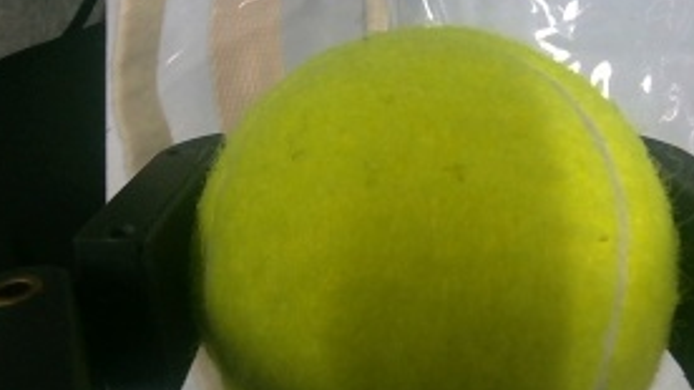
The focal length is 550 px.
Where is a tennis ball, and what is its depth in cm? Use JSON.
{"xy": [438, 235], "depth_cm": 6.3}
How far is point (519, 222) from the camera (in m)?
0.063
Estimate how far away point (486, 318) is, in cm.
6.1
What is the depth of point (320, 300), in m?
0.064
